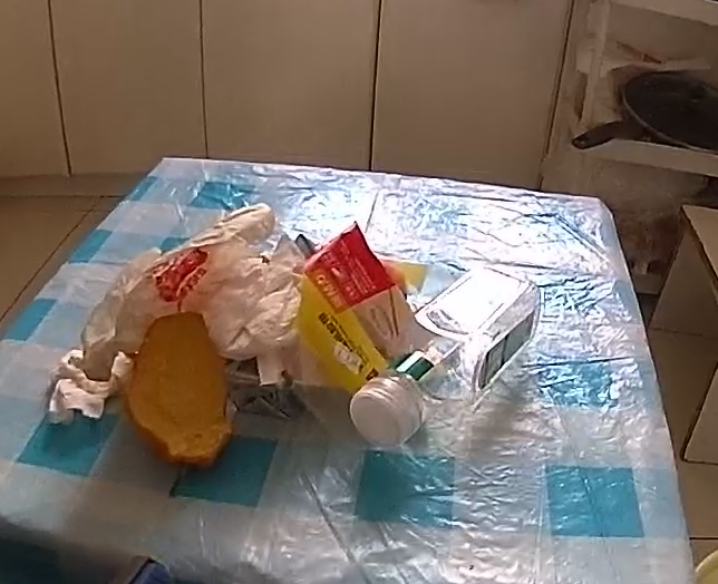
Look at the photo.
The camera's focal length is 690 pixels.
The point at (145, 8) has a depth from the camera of 1328 mm.
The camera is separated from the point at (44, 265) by 1392 mm.
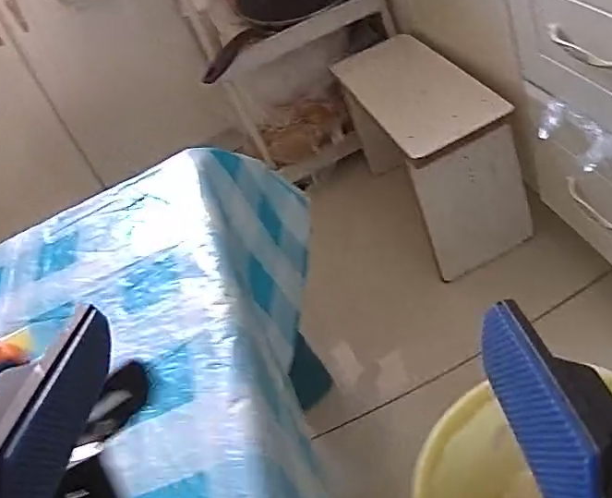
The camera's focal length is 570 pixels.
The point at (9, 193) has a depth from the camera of 1290 mm.
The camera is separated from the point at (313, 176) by 1235 mm.
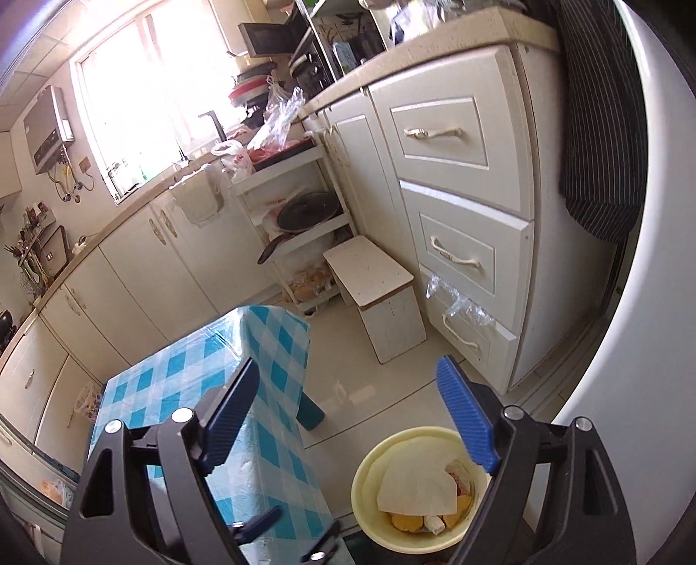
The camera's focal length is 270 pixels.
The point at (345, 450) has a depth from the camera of 641 mm.
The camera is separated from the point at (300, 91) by 757 mm.
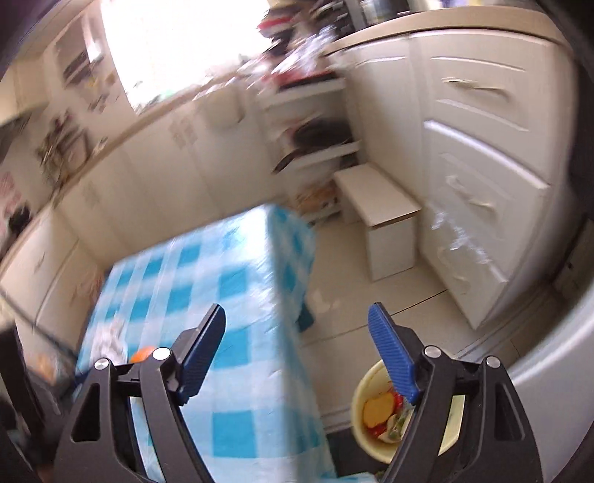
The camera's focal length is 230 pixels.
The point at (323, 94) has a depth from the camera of 890 mm.
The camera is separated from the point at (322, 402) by 529 mm.
